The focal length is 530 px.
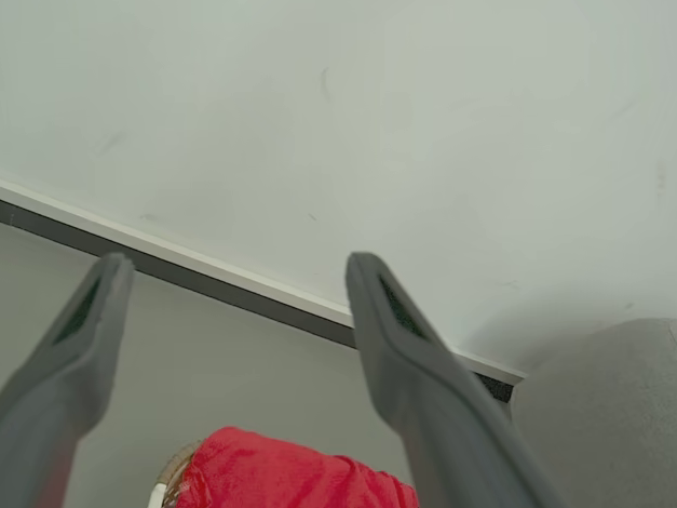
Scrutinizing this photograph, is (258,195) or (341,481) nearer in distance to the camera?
(341,481)

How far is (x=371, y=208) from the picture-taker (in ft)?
2.337

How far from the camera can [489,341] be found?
884 mm

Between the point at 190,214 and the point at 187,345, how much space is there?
0.179m

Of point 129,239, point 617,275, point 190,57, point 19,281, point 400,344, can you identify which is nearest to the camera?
point 400,344

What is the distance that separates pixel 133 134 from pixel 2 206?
0.750ft

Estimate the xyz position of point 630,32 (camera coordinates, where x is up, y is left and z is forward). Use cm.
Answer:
(23.1, -29.9, 59.8)

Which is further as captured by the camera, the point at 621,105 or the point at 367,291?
the point at 621,105

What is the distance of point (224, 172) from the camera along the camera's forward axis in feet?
2.162

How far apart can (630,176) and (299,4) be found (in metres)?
0.453

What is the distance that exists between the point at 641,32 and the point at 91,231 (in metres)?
0.688

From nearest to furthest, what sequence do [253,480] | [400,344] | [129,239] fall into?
[400,344] < [253,480] < [129,239]

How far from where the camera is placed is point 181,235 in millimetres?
715

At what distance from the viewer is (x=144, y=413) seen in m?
0.597

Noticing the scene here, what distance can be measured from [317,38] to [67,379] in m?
0.556

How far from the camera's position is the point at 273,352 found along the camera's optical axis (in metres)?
0.777

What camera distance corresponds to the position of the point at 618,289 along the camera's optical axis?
829 mm

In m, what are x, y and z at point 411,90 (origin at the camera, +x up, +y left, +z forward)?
(0.185, -0.081, 0.615)

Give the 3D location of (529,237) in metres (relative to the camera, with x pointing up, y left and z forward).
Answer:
(0.024, -0.248, 0.761)

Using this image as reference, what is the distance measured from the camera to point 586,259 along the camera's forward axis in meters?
0.792

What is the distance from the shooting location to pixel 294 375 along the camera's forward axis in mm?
766

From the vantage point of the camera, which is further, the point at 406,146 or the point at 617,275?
the point at 617,275

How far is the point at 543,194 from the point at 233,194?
1.277ft
